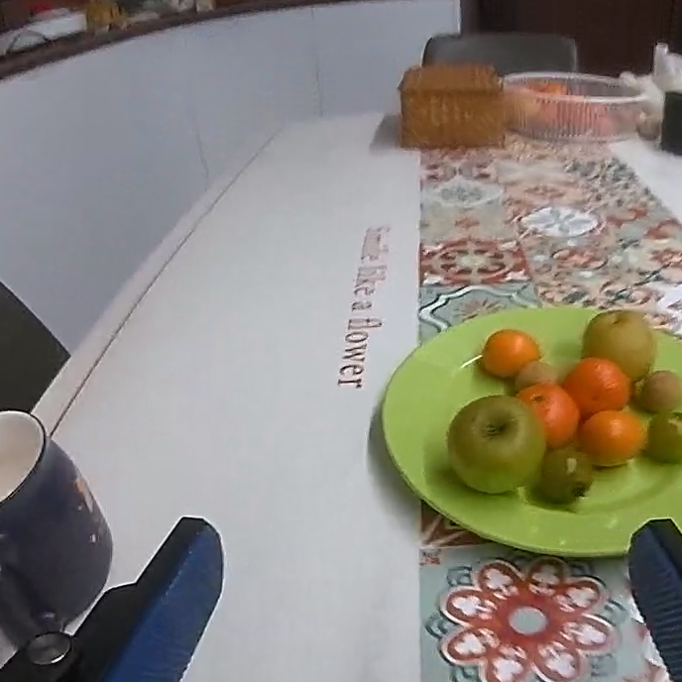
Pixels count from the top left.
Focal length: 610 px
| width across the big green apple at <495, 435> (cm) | 5 |
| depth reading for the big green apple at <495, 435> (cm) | 29 |
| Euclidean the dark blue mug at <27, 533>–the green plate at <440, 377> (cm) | 26 |
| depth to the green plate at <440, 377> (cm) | 39 |
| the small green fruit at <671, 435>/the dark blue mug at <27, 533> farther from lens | small green fruit |
